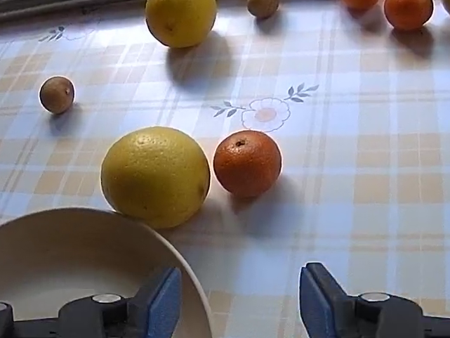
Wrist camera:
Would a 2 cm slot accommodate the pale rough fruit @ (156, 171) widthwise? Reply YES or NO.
NO
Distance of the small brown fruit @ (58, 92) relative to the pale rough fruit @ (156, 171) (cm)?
15.5
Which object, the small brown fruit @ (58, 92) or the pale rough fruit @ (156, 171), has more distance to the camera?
small brown fruit
